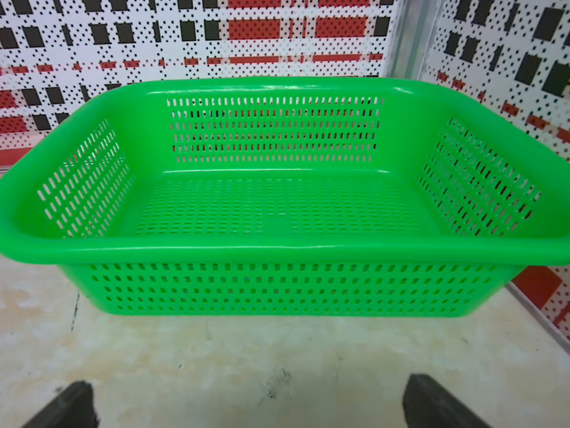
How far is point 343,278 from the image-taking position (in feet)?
0.657

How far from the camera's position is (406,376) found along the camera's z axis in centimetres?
21.7

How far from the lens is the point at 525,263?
0.171m

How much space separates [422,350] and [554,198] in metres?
0.122

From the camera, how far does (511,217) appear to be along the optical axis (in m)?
0.255

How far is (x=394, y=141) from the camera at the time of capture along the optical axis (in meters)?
0.385

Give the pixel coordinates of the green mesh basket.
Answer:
(281, 249)

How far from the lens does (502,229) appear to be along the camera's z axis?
10.31 inches

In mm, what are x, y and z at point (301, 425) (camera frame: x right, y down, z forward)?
(9, 115, 187)

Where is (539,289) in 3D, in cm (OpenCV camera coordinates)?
(22.3, 6.3, 31.3)

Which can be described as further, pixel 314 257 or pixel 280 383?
pixel 280 383

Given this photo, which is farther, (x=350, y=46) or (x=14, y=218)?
(x=350, y=46)

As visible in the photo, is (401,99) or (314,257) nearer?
(314,257)

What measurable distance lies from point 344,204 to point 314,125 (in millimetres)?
93

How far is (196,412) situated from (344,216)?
216mm

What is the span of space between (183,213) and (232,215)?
0.050m

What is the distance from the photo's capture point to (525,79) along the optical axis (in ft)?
1.072

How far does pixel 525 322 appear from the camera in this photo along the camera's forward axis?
258 millimetres
